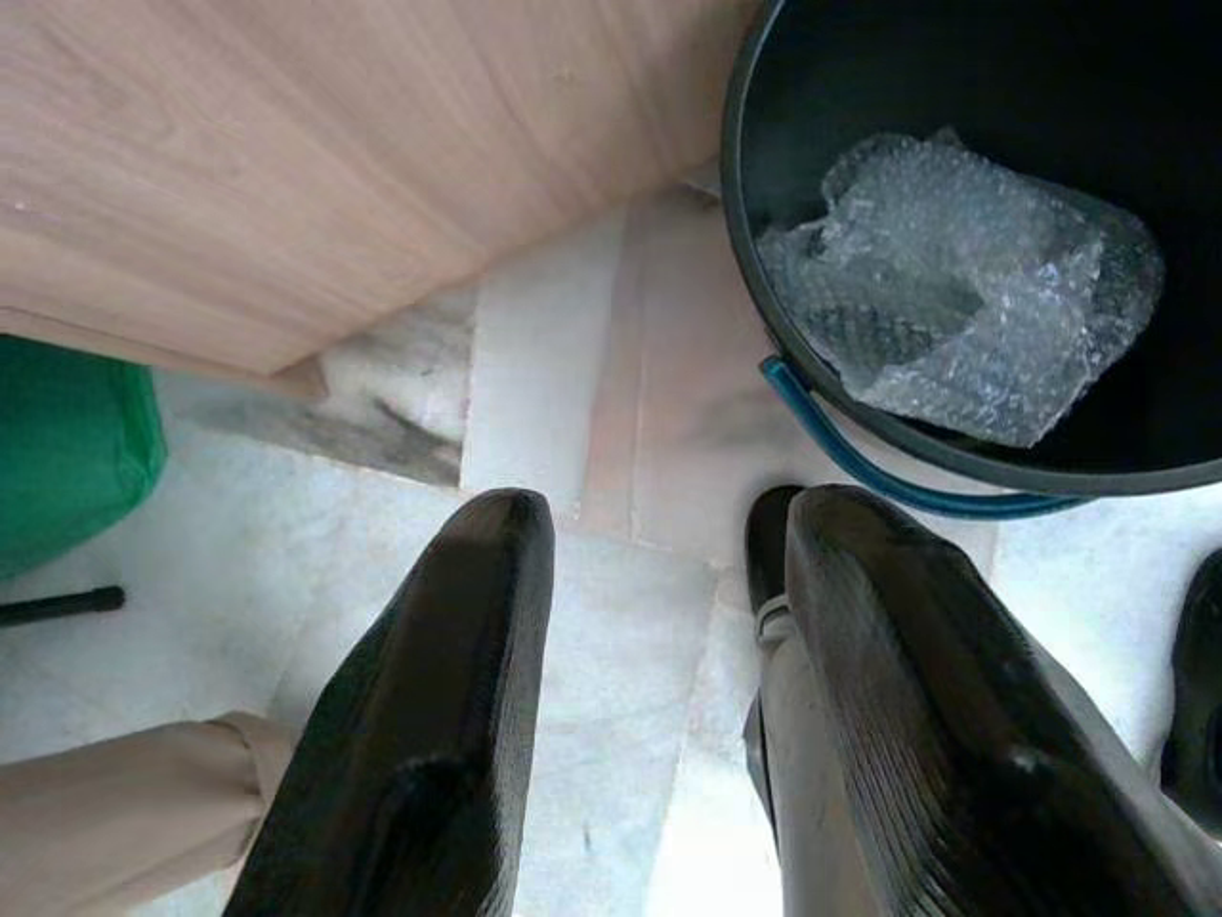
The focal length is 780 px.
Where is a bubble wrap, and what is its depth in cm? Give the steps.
Pixel: (965, 287)
Opposite edges: (808, 222), (1114, 362)
Size in the image = √((1114 - 808)² + (362 - 222)²) = 337 px
Actual size ≈ 19.1 cm
Distance from the camera = focal length × actual size / size in the image = 780 × 19.1 / 337 = 44.2 cm
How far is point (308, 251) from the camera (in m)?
0.452
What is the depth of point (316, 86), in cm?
32.7
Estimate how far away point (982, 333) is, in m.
0.393
